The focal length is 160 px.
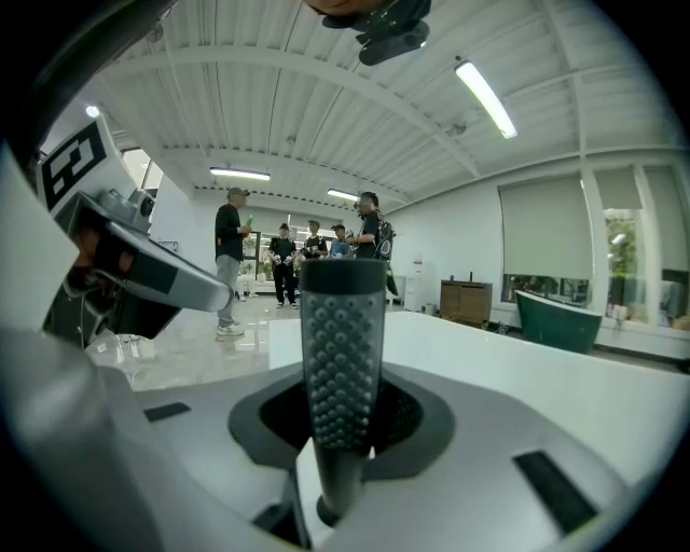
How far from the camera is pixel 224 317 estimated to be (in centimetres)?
152.9

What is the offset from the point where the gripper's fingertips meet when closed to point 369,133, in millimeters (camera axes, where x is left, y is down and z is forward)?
(-357, -2242, 1844)

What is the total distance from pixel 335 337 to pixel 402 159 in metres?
3.401

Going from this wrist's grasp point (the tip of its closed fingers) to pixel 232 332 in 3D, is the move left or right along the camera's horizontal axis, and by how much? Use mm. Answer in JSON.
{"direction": "left", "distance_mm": 1245}

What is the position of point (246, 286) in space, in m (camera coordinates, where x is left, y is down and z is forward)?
(2.666, 0.189, 3.983)

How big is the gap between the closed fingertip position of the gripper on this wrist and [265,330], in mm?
2113

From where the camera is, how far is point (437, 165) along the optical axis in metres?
2.445

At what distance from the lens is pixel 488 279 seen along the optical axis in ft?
7.685

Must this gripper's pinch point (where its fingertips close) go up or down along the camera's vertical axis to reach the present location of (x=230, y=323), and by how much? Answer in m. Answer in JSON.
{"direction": "down", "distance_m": 0.449}

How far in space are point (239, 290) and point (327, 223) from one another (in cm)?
317.0

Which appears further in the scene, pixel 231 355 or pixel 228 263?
pixel 228 263

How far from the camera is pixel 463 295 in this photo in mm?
2277

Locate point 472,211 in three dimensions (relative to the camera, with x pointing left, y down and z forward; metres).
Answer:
(-2.444, -1.300, 2.550)

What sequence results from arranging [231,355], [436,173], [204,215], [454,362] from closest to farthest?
[454,362]
[231,355]
[436,173]
[204,215]

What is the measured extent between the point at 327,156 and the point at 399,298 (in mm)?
3564

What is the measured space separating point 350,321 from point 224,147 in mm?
3712

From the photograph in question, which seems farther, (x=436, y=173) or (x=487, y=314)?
(x=436, y=173)

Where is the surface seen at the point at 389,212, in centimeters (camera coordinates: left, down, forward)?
(-129.0, -195.0, 451.6)

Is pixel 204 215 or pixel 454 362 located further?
pixel 204 215

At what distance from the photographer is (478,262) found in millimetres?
2515

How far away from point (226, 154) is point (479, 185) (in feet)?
15.439

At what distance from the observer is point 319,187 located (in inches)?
147.18

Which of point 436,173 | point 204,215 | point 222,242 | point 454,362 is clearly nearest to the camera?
point 454,362

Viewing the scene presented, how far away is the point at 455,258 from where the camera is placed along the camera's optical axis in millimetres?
2911

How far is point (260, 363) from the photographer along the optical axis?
116.4 centimetres

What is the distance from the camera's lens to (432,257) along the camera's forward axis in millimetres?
3354

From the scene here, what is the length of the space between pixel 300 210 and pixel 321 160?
2.029m
